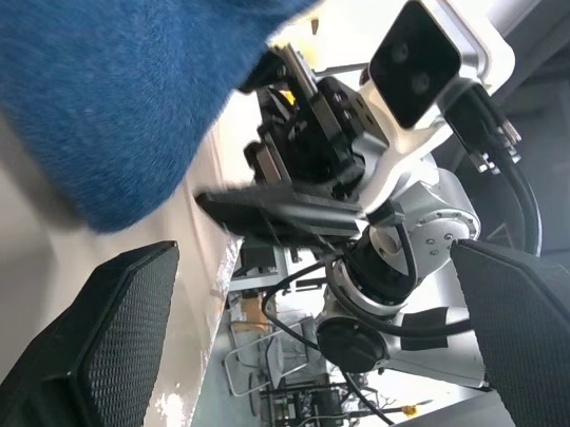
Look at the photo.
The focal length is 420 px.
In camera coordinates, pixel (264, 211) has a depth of 4.7 inches.
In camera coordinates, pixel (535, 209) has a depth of 6.2 inches.
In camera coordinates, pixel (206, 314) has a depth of 8.5 inches.
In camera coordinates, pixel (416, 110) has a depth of 6.6 inches.
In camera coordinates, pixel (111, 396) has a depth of 2.5 inches.
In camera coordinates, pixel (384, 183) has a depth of 7.2 inches.
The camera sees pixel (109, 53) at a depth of 3.4 inches.
